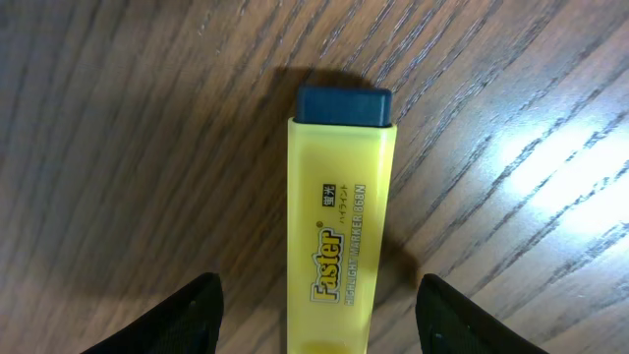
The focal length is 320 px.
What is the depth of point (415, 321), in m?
0.10
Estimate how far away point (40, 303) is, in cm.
11.3
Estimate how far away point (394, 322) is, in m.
0.10
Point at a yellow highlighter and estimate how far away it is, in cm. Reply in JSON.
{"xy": [341, 131], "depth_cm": 7.1}
